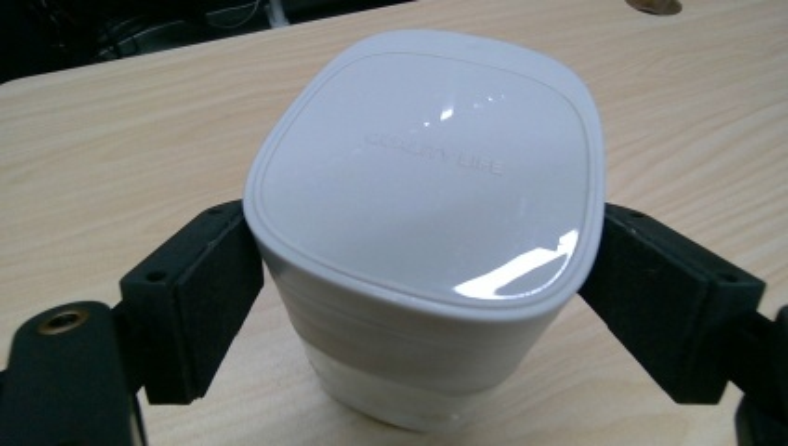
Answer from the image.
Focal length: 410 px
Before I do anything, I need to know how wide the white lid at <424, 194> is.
Just about 7.2 centimeters.
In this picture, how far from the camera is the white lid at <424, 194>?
Roughly 8.2 centimeters.
